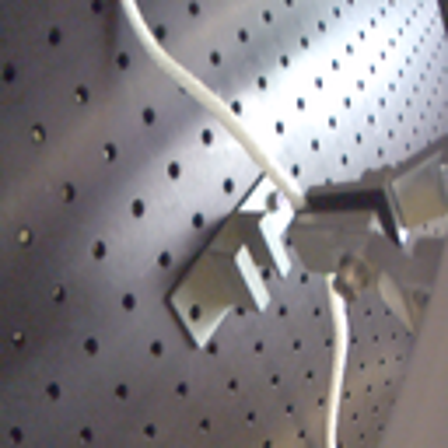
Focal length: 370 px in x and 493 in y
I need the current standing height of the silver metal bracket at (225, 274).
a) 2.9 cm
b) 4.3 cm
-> a)
